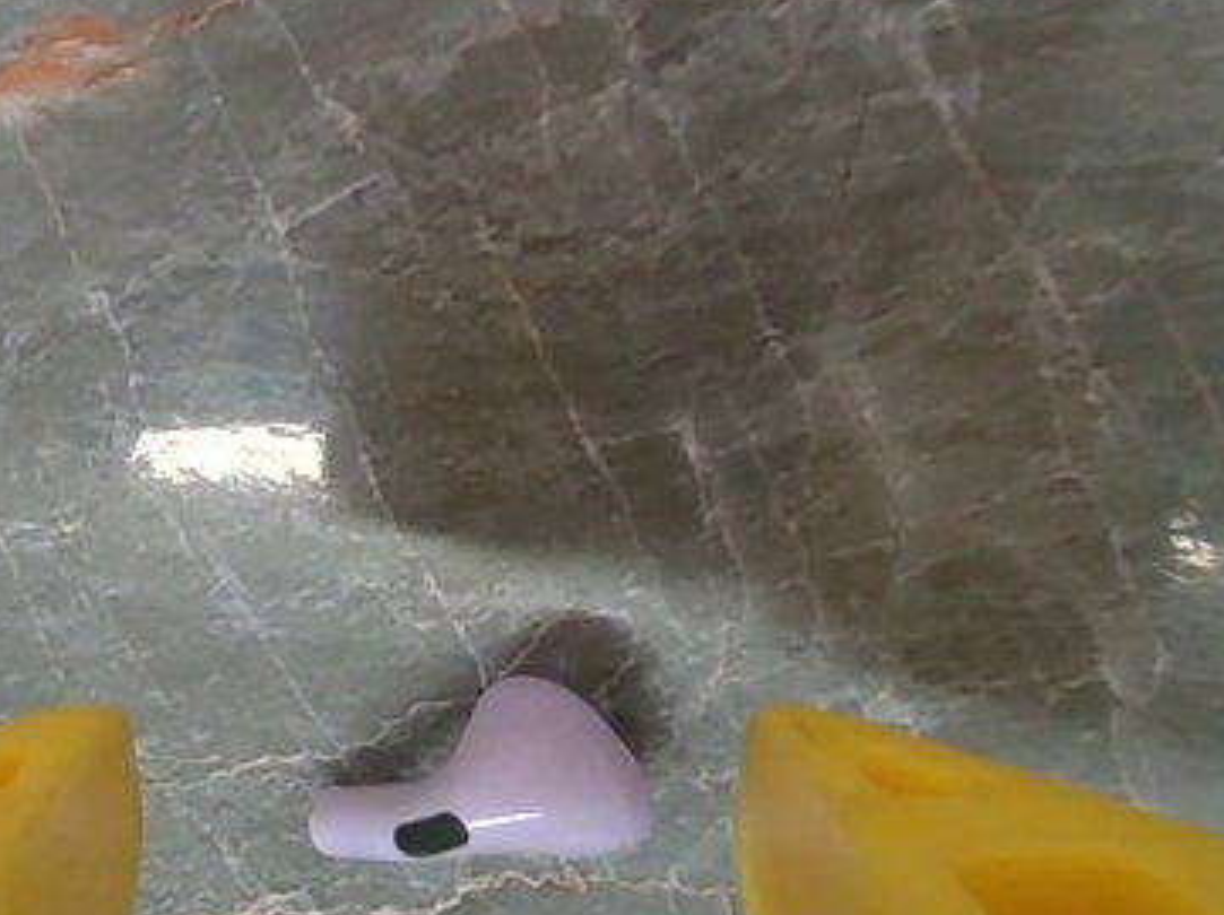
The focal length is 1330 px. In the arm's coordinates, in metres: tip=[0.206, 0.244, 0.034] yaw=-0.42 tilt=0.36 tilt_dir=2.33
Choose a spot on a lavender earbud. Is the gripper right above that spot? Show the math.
Lavender earbud: pixel (537, 777)
Going straight down, the gripper lands at: (514, 619)
Error right in the image ≈ 0.004 m
Error up in the image ≈ -0.008 m
Image right, in the arm's axes = (cos(yaw), sin(yaw)) = (cos(-0.42), sin(-0.42)) = (0.913, -0.408)
Image up, in the arm's axes = (-sin(yaw), cos(yaw)) = (0.408, 0.913)
Move = error right × image right + error up × image up = 0.004 × (0.913, -0.408) + (-0.008) × (0.408, 0.913) = (0.000, -0.009) m
Goal = tip + move = (0.206, 0.244) + (0.000, -0.009) = (0.206, 0.235) m
Distance to move = √(0.000² + (-0.009)²) = 0.009 m
Lined up (within 0.02 m)? 0.009 < 0.02, so yes
